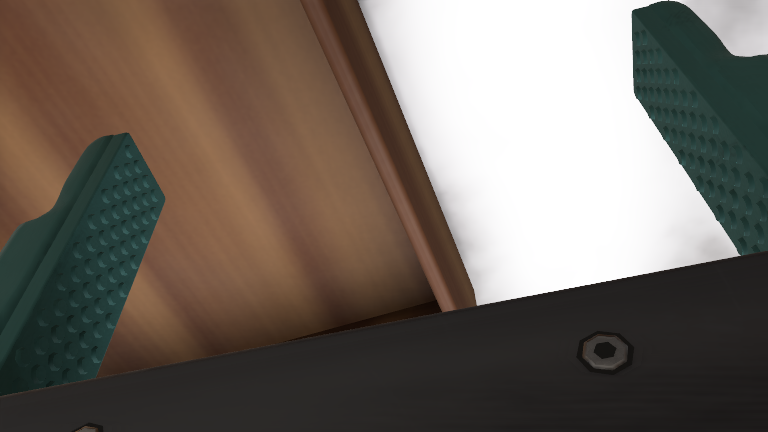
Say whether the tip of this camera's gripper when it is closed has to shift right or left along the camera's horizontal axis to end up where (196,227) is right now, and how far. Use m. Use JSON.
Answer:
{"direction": "left", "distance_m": 0.067}

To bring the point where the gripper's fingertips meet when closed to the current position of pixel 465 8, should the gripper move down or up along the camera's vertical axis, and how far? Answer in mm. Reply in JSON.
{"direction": "up", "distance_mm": 43}

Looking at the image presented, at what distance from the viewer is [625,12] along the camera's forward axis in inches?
8.50

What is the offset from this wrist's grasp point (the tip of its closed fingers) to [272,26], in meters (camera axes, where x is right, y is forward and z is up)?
(-0.032, 0.049, 0.033)

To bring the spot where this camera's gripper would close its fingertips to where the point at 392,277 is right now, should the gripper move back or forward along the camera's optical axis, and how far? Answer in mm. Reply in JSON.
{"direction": "forward", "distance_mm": 113}

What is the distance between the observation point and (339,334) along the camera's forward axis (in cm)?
6.9

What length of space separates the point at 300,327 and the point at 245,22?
0.132 m

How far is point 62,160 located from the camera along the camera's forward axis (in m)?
0.228

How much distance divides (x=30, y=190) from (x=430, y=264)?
0.143 metres

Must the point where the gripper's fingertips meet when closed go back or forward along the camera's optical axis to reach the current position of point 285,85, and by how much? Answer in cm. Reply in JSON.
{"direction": "forward", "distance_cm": 6.1}

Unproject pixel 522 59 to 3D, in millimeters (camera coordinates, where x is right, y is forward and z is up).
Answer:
(46, 225, 52)

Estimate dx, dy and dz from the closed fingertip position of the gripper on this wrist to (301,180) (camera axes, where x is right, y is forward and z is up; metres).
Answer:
(-0.027, 0.084, -0.011)

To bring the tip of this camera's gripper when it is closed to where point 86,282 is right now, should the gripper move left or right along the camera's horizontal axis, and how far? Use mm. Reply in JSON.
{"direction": "left", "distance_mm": 53}

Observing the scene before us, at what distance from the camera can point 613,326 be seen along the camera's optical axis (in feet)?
0.200

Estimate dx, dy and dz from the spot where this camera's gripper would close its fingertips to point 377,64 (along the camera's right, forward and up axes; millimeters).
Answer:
(-1, 52, 22)

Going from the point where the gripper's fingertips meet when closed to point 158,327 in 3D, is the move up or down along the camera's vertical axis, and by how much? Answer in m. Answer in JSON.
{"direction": "down", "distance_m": 0.069}

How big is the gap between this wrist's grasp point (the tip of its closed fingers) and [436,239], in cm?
7.3

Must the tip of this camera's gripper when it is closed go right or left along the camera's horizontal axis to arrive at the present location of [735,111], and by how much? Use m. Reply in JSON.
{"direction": "right", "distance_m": 0.055}

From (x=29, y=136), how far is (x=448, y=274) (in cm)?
14.4

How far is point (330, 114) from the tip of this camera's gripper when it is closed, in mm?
70
